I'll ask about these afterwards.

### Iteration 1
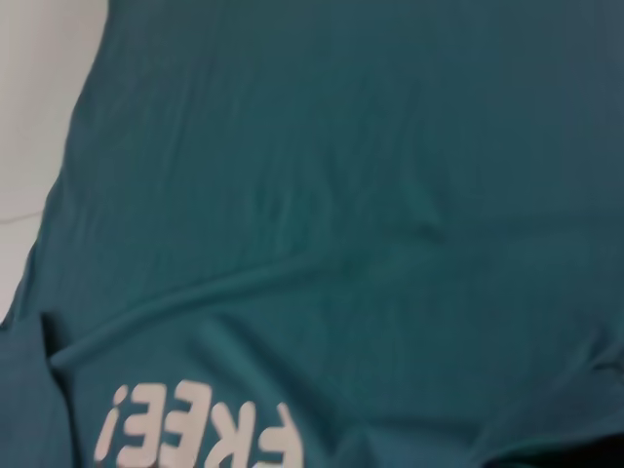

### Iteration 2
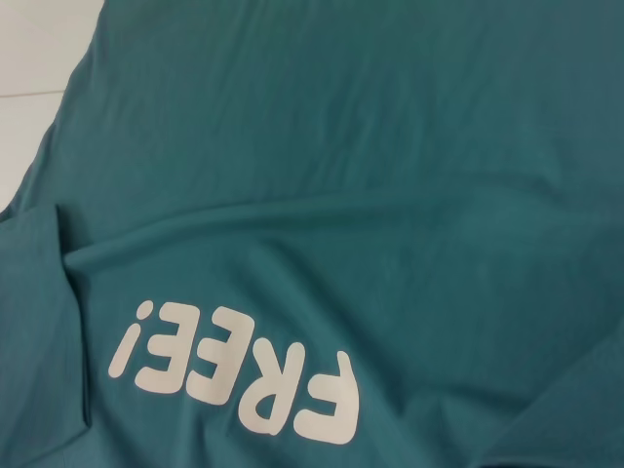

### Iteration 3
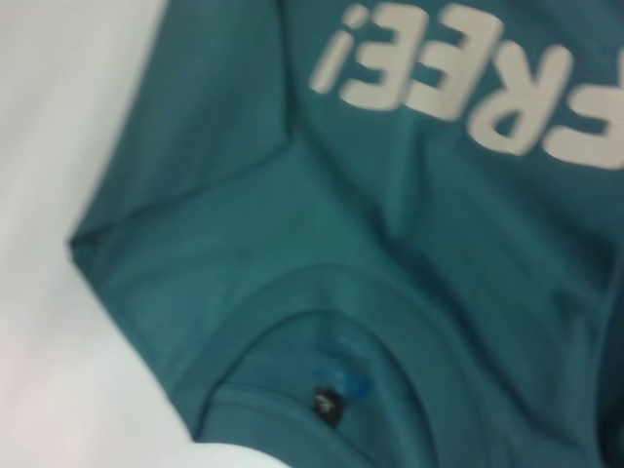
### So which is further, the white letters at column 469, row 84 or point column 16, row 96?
Point column 16, row 96

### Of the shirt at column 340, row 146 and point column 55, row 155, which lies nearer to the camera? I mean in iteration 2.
The shirt at column 340, row 146

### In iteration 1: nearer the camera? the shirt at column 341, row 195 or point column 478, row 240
Point column 478, row 240

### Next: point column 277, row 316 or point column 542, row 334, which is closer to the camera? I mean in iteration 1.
Point column 542, row 334

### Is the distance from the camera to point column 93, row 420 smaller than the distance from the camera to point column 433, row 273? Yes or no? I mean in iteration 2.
No

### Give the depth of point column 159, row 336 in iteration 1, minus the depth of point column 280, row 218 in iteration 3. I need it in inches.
3.6 inches

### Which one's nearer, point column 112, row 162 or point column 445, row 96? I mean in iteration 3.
Point column 445, row 96

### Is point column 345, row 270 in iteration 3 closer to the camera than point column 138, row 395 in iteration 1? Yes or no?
Yes

